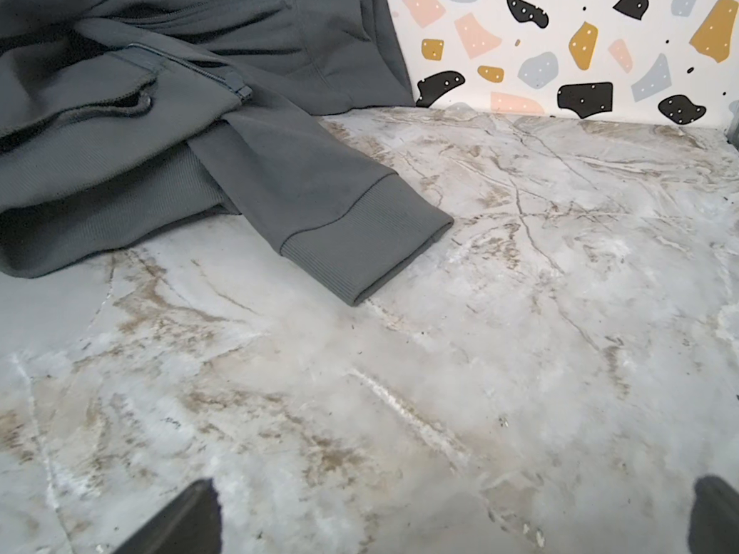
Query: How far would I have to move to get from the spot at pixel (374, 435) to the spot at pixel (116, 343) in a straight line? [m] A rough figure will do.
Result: 0.14 m
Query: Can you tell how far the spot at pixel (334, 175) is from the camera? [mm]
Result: 320 mm
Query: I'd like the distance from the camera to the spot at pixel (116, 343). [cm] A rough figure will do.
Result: 26 cm
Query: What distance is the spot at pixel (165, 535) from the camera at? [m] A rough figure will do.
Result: 0.09 m
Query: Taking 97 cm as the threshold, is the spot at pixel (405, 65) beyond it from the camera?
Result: no
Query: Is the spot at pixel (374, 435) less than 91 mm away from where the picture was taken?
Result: no
